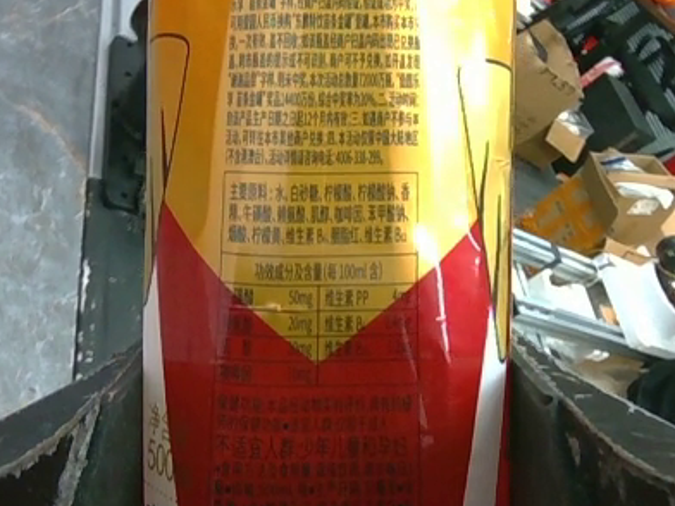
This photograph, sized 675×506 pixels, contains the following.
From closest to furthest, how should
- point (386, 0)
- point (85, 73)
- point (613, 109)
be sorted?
point (386, 0) < point (85, 73) < point (613, 109)

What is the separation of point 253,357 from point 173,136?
0.035 metres

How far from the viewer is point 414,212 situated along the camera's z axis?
98 millimetres

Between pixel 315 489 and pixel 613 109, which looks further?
pixel 613 109

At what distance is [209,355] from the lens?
9.9 centimetres

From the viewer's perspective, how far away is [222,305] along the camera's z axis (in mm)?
98

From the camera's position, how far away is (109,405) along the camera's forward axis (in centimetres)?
9.6

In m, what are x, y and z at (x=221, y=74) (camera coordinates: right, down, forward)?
(-0.017, -0.026, 0.097)

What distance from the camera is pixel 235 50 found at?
96 mm

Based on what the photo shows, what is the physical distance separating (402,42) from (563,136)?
10.777 feet

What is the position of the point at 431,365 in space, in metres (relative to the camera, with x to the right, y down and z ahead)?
(0.014, 0.017, 0.100)

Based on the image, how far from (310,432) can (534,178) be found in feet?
10.770

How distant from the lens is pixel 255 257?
9.7cm

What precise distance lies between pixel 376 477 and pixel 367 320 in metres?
0.023

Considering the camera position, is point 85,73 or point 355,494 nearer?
point 355,494

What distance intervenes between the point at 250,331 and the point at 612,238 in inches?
103.04

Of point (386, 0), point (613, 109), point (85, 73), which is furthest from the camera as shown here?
point (613, 109)

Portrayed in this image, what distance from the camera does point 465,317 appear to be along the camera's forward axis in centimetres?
10.3

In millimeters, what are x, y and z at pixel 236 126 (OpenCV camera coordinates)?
(-14, -18, 96)

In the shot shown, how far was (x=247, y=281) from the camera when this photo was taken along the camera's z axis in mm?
97

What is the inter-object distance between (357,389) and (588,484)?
33mm

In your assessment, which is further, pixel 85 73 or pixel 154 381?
pixel 85 73

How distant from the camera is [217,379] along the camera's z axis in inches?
3.89
